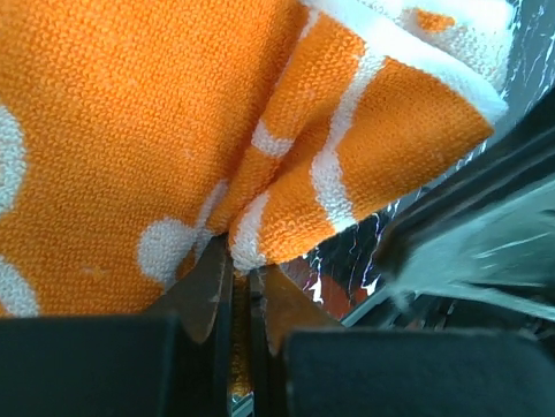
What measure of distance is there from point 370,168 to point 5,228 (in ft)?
0.276

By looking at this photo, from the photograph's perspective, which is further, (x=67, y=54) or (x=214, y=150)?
(x=214, y=150)

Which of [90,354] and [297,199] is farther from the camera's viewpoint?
[297,199]

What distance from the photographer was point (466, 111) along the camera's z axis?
113mm

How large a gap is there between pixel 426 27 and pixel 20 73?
98mm

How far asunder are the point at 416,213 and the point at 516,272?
0.112 ft

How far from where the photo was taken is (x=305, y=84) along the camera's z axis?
4.52 inches

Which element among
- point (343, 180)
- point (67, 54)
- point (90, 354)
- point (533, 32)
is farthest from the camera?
point (533, 32)

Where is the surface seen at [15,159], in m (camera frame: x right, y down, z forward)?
(-0.052, -0.010, 0.086)

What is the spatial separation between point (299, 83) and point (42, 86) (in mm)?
61

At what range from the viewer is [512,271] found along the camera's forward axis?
115mm

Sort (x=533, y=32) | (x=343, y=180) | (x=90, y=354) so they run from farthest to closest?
(x=533, y=32) > (x=343, y=180) > (x=90, y=354)

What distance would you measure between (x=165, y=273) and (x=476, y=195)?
3.11 inches

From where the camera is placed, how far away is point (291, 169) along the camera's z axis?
0.121 meters

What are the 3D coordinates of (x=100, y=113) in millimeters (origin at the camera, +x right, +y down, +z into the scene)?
(-38, -21, 94)

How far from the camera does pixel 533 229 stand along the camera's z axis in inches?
4.23

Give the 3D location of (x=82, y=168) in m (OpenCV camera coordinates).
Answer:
(-0.043, -0.009, 0.096)

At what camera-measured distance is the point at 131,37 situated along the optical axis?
0.309ft

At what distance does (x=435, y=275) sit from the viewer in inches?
4.12

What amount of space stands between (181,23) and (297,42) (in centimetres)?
3.3

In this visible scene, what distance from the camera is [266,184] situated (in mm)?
124

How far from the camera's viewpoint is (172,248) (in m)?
0.121

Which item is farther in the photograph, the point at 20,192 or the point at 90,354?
the point at 20,192
